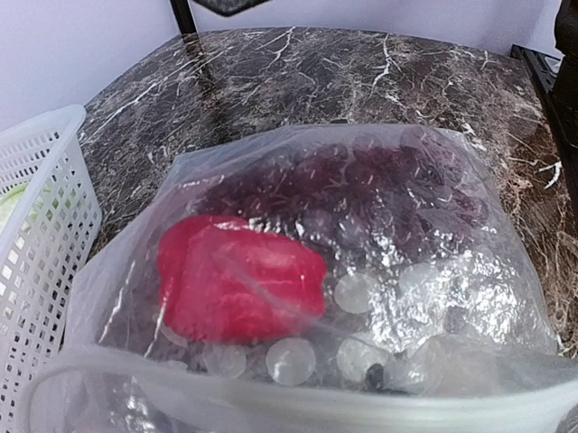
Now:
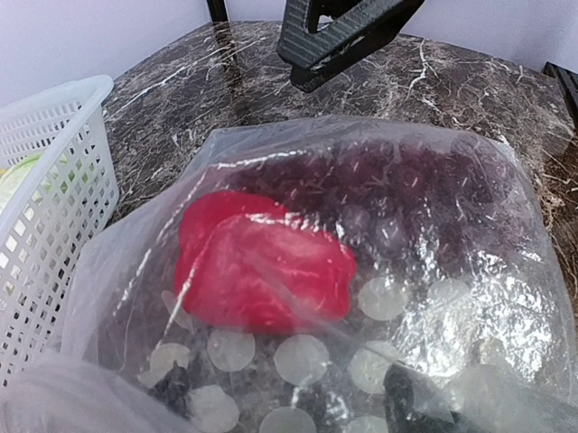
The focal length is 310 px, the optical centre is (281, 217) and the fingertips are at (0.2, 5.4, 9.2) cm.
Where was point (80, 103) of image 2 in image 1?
[57, 132]
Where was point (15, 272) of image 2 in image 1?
[13, 298]
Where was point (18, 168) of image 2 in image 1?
[6, 200]
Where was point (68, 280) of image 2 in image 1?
[62, 301]
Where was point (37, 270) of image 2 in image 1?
[32, 294]
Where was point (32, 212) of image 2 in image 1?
[23, 241]
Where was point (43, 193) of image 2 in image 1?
[31, 222]
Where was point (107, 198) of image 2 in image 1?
[90, 219]
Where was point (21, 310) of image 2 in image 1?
[21, 333]
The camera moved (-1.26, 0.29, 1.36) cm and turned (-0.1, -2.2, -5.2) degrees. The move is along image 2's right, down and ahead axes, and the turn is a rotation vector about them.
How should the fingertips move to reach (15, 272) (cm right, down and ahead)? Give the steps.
In image 1: (13, 298)
Lens distortion: too large to triangulate
Depth ≈ 12.4 cm
Right of the camera ≈ -14.5 cm
Down from the camera ≈ 3.0 cm
Offset = (right, down, depth) - fingertips = (-14.5, 3.0, 12.4) - (0.2, 5.4, 9.2) = (-14.7, -2.4, 3.2) cm
Would closing now pinch that exact spot? no
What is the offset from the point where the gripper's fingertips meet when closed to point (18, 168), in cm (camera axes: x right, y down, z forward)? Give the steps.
In image 1: (6, 200)
Lens distortion: too large to triangulate
Depth ≈ 15.4 cm
Right of the camera ≈ -17.6 cm
Down from the camera ≈ -3.3 cm
Offset = (right, down, depth) - fingertips = (-17.6, -3.3, 15.4) - (0.2, 5.4, 9.2) = (-17.8, -8.7, 6.2) cm
Would closing now pinch that exact spot? no
